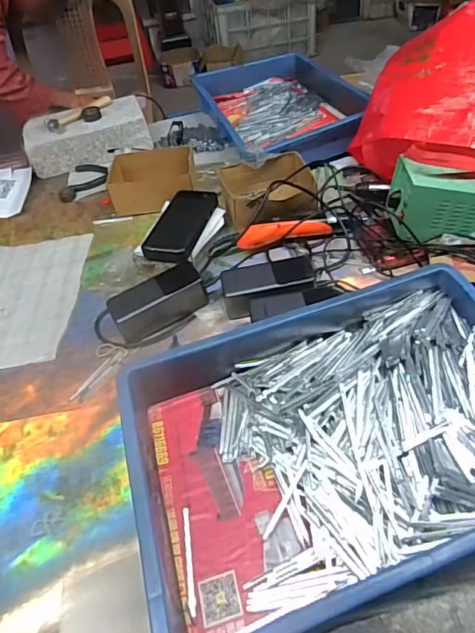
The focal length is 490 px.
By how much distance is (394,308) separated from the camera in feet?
2.055

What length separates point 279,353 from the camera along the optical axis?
0.625 meters

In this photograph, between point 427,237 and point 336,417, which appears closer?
point 336,417

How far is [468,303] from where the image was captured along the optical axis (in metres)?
0.603

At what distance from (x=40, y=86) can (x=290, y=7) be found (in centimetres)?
153.0

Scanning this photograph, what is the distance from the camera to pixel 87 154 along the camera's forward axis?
0.992 metres

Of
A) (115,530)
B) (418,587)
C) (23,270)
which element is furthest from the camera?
(23,270)

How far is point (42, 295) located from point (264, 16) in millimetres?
2011

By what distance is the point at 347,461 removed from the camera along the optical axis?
20.76 inches

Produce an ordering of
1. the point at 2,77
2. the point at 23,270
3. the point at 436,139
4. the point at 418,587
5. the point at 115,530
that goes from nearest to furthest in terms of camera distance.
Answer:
the point at 418,587
the point at 115,530
the point at 436,139
the point at 23,270
the point at 2,77

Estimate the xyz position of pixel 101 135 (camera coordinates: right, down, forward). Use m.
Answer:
(-0.274, -0.371, 0.968)

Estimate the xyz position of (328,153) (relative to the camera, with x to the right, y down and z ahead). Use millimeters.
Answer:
(179, -322, 919)

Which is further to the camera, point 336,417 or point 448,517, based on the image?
point 336,417

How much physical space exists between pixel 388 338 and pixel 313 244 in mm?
238

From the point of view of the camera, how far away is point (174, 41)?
236.6 cm

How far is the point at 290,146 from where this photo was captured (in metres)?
0.871

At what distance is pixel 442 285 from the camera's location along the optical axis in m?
0.629

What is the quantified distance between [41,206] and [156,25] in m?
1.959

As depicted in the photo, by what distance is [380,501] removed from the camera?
498 millimetres

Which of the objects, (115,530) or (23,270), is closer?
(115,530)

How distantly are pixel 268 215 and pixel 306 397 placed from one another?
1.095ft

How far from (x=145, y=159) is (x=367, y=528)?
0.679m

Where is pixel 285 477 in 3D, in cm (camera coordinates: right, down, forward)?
(5.1, 15.9, 54.3)
